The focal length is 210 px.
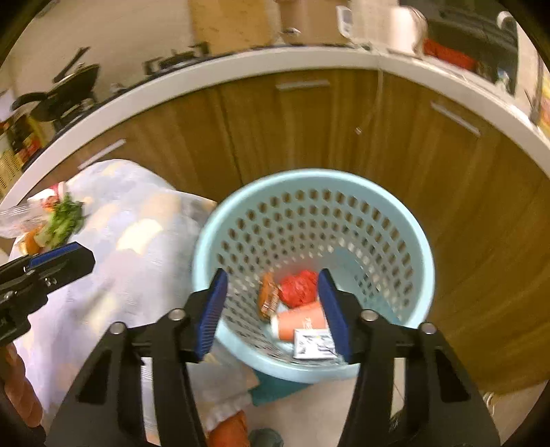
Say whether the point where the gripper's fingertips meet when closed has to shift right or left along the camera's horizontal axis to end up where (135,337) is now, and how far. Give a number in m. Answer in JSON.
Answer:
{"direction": "left", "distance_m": 0.057}

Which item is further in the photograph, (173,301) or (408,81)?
(408,81)

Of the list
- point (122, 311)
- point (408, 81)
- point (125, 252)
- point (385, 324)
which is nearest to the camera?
point (385, 324)

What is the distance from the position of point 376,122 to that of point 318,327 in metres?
0.603

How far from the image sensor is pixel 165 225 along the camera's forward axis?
0.202 meters

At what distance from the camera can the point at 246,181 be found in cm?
57.8

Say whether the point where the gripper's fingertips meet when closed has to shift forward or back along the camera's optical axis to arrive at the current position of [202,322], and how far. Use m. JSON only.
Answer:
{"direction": "back", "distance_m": 0.055}

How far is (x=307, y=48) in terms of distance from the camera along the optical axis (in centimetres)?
35.6

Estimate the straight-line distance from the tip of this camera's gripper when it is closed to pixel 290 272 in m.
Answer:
0.299

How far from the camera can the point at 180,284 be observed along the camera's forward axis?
0.182m

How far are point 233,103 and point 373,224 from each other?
0.377 m

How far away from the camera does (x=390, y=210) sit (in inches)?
9.93

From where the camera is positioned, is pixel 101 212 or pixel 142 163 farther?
pixel 142 163

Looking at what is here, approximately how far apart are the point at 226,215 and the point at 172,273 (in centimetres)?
11.2

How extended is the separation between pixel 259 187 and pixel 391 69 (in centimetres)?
49.5

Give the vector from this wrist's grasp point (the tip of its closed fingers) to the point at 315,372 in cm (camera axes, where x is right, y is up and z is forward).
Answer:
(3.2, -8.3, 0.7)

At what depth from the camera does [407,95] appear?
39.6 cm

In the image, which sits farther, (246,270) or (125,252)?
(246,270)

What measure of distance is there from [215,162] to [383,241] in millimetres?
417

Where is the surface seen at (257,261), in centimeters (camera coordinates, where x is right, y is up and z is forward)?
(-2.9, -6.4, 35.6)

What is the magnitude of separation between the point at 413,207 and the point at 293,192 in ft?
1.544

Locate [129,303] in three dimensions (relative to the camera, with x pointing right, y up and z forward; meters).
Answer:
(-0.125, -0.069, 0.142)

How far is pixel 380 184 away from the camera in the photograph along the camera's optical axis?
67.9 centimetres

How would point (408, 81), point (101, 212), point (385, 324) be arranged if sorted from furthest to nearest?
1. point (408, 81)
2. point (101, 212)
3. point (385, 324)

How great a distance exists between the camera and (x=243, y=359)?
0.493ft

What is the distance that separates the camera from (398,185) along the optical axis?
0.589 meters

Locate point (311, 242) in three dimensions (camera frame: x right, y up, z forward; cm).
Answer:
(7.0, -3.6, 39.1)
